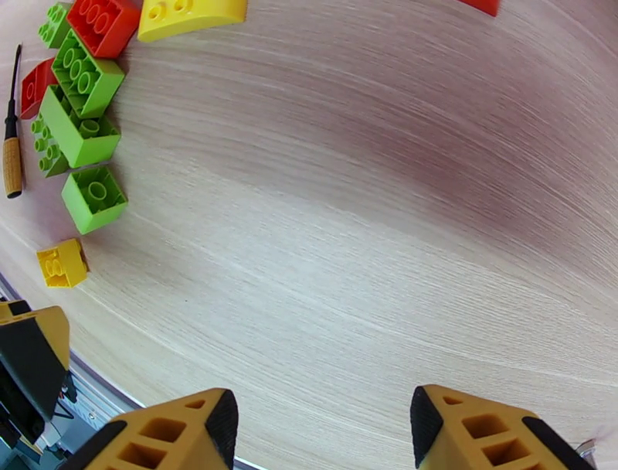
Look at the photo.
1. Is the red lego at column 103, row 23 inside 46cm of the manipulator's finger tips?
yes
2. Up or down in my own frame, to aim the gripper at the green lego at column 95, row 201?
Shift up.
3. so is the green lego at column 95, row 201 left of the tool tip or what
yes
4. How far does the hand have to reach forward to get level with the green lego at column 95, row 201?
Something like 8.7cm.
